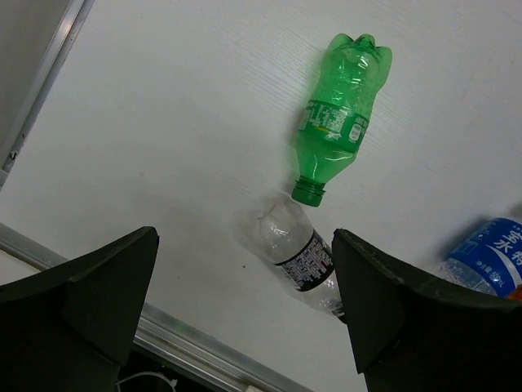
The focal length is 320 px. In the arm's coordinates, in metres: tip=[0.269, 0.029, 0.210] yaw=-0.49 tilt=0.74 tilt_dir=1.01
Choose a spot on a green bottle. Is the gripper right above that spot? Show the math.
Green bottle: pixel (354, 67)
Where the gripper would land: (239, 187)
Gap right in the picture ≈ 0.105 m
Gap up in the picture ≈ 0.115 m
Picture right, in the arm's axes = (cos(yaw), sin(yaw)) = (cos(-0.49), sin(-0.49)) = (0.882, -0.471)
Picture up, in the arm's axes = (-sin(yaw), cos(yaw)) = (0.471, 0.882)
Move = gap right × picture right + gap up × picture up = 0.105 × (0.882, -0.471) + 0.115 × (0.471, 0.882) = (0.147, 0.052) m
New position = tip + move = (0.269, 0.029) + (0.147, 0.052) = (0.416, 0.081) m
Distance to move = √(0.147² + 0.052²) = 0.156 m
Lined up (within 0.02 m)? 0.156 ≥ 0.02, so no
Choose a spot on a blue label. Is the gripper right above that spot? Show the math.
Blue label: pixel (492, 251)
Where the gripper would land: (239, 187)
Gap right in the picture ≈ 0.254 m
Gap up in the picture ≈ -0.060 m
Picture right, in the arm's axes = (cos(yaw), sin(yaw)) = (cos(-0.49), sin(-0.49)) = (0.882, -0.471)
Picture up, in the arm's axes = (-sin(yaw), cos(yaw)) = (0.471, 0.882)
Move = gap right × picture right + gap up × picture up = 0.254 × (0.882, -0.471) + (-0.060) × (0.471, 0.882) = (0.196, -0.173) m
New position = tip + move = (0.269, 0.029) + (0.196, -0.173) = (0.465, -0.144) m
Distance to move = √(0.196² + (-0.173)²) = 0.261 m
Lined up (within 0.02 m)? 0.261 ≥ 0.02, so no
